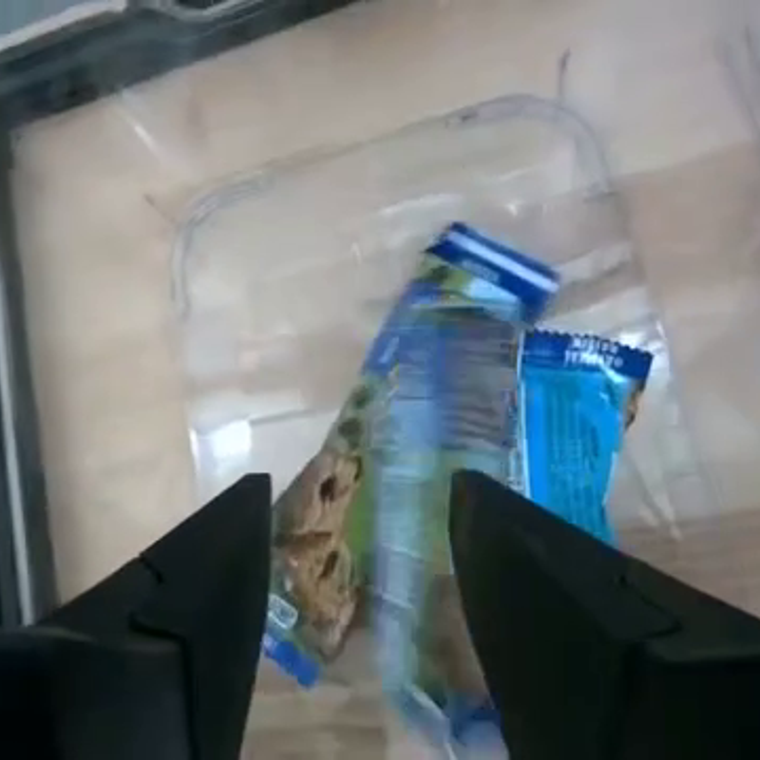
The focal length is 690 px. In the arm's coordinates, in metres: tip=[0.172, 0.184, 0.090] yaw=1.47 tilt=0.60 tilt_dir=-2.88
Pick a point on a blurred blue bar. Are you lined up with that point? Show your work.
Blurred blue bar: at (435, 423)
Going straight down, the gripper lands at: (410, 516)
Gap right in the image ≈ 0.008 m
Gap up in the image ≈ 0.025 m
Image right, in the arm's axes = (cos(yaw), sin(yaw)) = (cos(1.47), sin(1.47)) = (0.101, 0.995)
Image up, in the arm's axes = (-sin(yaw), cos(yaw)) = (-0.995, 0.101)
Move = gap right × image right + gap up × image up = 0.008 × (0.101, 0.995) + 0.025 × (-0.995, 0.101) = (-0.024, 0.010) m
Goal = tip + move = (0.172, 0.184) + (-0.024, 0.010) = (0.148, 0.194) m
Length of the move = √((-0.024)² + 0.010²) = 0.026 m
Lined up (within 0.02 m)? 0.026 ≥ 0.02, so no
